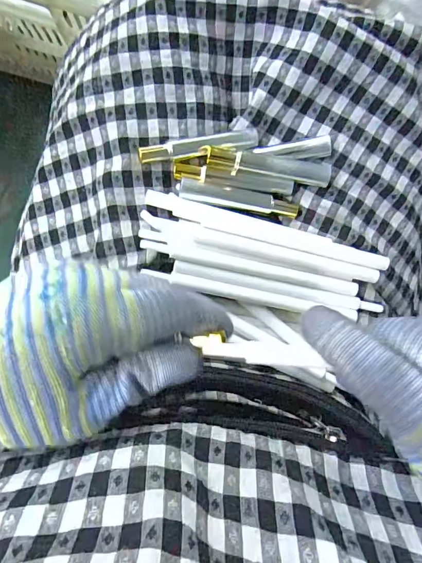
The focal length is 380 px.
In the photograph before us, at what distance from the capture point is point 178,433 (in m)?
0.18

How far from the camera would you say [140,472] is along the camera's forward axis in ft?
0.51

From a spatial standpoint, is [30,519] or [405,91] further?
[405,91]

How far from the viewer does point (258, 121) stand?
28.3cm

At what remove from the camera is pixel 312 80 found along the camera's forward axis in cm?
26.9

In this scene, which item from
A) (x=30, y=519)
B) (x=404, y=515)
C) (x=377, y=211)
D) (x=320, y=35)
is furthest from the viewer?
(x=377, y=211)

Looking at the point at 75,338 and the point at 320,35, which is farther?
the point at 320,35

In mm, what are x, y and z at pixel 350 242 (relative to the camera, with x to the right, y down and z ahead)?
(103, -29, 286)

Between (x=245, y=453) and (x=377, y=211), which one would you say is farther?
(x=377, y=211)

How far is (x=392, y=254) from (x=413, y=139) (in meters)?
0.09

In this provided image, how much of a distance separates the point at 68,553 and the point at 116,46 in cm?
28.8

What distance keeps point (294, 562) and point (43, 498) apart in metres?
0.10

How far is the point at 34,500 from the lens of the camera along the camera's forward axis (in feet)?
0.47

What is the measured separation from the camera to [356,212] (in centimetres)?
28.8

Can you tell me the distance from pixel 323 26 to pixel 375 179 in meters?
0.11

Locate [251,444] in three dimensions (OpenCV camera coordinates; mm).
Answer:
(20, 78, 184)

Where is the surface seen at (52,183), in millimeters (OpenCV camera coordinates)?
(-118, -73, 286)

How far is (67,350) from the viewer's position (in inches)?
5.82

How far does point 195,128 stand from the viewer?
280 millimetres

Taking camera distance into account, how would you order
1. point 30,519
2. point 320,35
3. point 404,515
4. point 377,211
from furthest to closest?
1. point 377,211
2. point 320,35
3. point 404,515
4. point 30,519

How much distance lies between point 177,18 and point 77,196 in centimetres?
14.3

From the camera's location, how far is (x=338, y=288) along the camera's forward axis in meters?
0.28

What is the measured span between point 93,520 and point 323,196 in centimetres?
24.5
